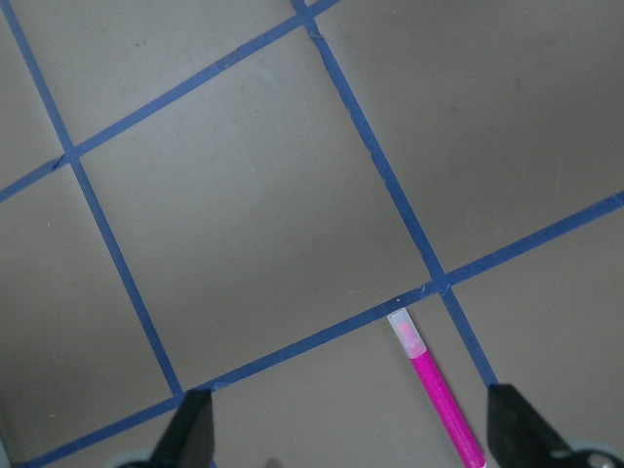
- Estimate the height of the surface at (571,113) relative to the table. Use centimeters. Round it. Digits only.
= 0
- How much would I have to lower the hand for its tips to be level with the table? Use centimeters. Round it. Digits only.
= 20
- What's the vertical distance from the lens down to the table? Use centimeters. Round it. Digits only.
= 36
